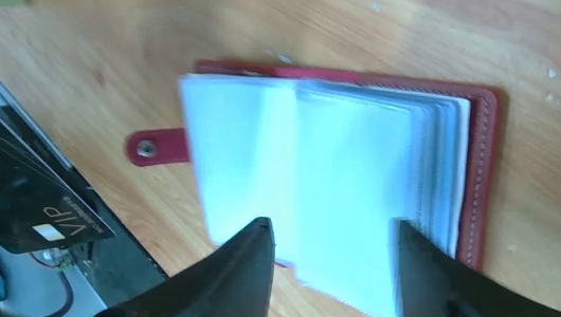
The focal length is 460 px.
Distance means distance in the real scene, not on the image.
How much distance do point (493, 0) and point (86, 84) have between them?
32.2 centimetres

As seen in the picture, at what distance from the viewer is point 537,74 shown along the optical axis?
0.13 meters

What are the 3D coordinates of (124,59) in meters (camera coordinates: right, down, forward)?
(-0.103, -0.066, 0.320)

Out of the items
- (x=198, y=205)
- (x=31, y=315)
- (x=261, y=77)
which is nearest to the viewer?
(x=261, y=77)

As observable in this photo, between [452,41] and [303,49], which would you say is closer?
[452,41]

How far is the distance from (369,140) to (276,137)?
0.167ft

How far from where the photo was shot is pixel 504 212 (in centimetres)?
14.9

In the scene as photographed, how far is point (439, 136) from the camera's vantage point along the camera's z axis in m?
0.15

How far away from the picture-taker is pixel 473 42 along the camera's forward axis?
144 millimetres

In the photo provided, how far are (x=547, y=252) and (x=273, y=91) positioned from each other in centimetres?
12.5

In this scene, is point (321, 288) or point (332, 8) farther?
point (321, 288)

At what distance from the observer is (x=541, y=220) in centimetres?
14.1

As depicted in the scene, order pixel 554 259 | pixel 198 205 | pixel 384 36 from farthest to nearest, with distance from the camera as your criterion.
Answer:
pixel 198 205
pixel 384 36
pixel 554 259

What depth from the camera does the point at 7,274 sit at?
30.96 inches

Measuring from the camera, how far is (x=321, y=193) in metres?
0.20

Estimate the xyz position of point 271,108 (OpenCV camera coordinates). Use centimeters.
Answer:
(-0.3, -2.2, 20.4)

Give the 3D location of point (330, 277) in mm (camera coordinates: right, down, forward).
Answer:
(23, 54, 203)

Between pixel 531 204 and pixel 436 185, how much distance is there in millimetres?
32

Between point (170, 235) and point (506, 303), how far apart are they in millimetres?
294

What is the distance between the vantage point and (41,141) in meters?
0.49

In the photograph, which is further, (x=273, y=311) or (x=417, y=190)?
(x=273, y=311)

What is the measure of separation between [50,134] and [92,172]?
0.291 feet

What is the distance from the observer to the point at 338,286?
20.1 centimetres
